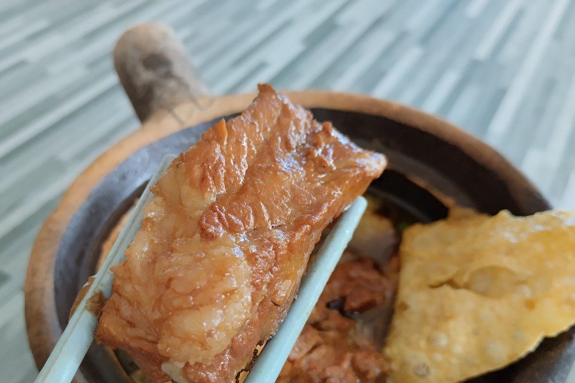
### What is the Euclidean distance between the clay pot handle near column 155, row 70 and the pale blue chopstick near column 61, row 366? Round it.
About 15 centimeters

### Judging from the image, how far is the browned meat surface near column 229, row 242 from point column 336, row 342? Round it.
About 8 centimeters

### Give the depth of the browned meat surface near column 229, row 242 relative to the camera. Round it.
About 17 centimeters

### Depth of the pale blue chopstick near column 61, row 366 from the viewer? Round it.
About 17 centimeters

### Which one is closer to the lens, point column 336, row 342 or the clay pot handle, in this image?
Point column 336, row 342

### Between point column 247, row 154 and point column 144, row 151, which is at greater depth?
Point column 144, row 151

